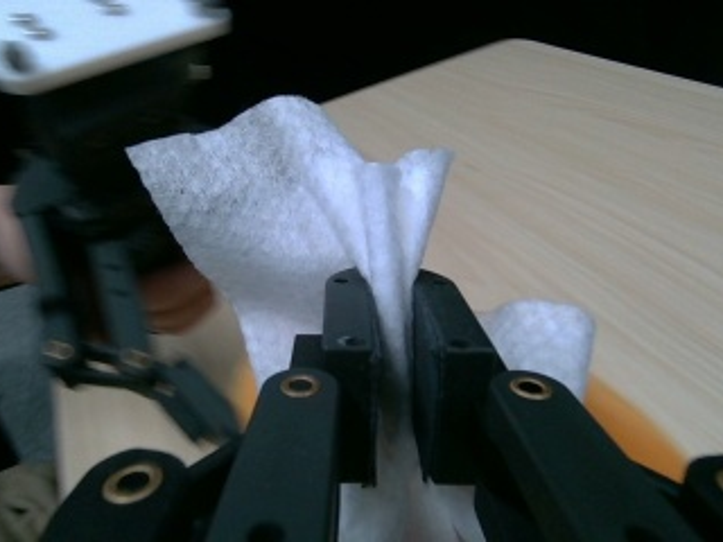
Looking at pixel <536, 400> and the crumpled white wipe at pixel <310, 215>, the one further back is the crumpled white wipe at pixel <310, 215>.
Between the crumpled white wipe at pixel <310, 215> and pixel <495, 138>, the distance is 14.5 inches.
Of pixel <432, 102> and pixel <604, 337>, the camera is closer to pixel <604, 337>.
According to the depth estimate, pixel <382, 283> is 3.8 inches from the camera.
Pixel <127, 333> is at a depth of 5.7 inches.
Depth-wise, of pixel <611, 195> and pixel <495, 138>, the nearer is pixel <611, 195>.
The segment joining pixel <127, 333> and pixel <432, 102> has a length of 17.9 inches.
